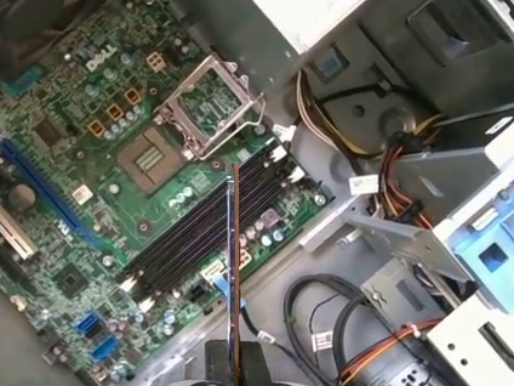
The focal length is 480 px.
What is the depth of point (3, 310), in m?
0.368
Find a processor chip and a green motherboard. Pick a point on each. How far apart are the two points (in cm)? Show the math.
Processor chip: pixel (149, 159), depth: about 37.2 cm
Green motherboard: pixel (74, 187), depth: about 37.6 cm
Gap across the image: about 6.3 cm
Depth gap = 37.6 - 37.2 = 0.4 cm
Distance = sqrt(gap across the image^2 + depth gap^2) = sqrt(6.3^2 + 0.4^2) = 6.3 cm
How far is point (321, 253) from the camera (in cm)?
39.3
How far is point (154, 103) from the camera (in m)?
0.372
